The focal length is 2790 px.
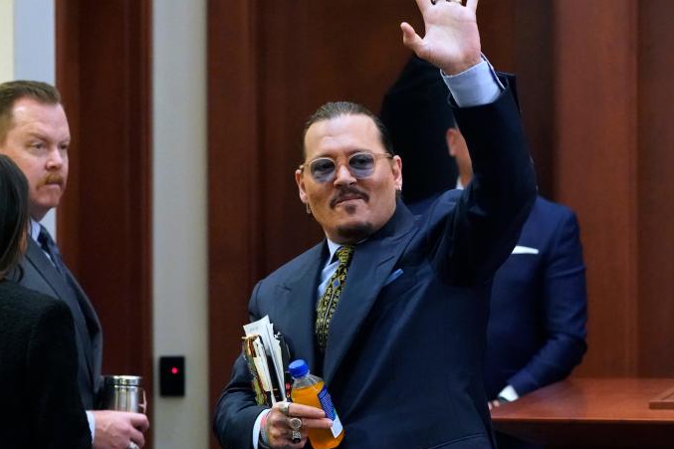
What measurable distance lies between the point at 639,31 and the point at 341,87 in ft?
3.55

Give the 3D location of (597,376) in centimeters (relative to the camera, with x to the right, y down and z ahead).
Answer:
(87, 51, 933)

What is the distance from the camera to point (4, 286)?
5.34 metres

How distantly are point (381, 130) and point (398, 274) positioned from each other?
48 cm

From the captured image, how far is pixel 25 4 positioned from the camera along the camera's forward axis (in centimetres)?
853

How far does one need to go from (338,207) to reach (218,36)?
4.02 m

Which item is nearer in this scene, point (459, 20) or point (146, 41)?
point (459, 20)

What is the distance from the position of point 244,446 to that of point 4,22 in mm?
3031

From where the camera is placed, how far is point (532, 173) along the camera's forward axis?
5.15 metres

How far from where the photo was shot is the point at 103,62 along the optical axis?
32.1 ft

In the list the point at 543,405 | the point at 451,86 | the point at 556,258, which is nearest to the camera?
the point at 451,86

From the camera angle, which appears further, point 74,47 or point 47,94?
point 74,47

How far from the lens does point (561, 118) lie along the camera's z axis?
944cm

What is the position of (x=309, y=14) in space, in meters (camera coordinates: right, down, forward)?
(-0.10, -0.75, 10.03)

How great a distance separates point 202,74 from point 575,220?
165 centimetres

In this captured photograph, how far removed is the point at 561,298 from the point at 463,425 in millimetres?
3272

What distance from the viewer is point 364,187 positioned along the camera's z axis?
5789mm

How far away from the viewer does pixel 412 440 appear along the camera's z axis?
17.6ft

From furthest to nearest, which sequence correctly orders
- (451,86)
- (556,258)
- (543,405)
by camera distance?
(556,258)
(543,405)
(451,86)

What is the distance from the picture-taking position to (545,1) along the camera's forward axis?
9.81 meters

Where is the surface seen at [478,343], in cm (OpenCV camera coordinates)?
(28, 24, 556)

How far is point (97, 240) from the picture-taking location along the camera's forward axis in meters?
9.83

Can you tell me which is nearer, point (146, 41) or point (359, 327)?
point (359, 327)
